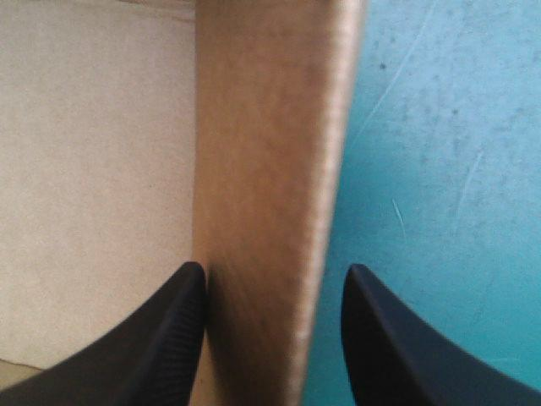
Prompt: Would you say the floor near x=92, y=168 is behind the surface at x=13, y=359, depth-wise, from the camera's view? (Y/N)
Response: N

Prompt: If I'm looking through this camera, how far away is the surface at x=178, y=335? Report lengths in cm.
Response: 9.2cm.

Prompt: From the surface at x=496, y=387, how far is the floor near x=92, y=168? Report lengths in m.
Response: Estimated: 0.162m.

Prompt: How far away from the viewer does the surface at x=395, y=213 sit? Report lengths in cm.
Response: Estimated at 16.8cm.

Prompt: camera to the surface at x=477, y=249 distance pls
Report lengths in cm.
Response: Depth: 16.6cm.

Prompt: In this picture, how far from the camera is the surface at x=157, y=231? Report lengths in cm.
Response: Roughly 18.1cm from the viewpoint.

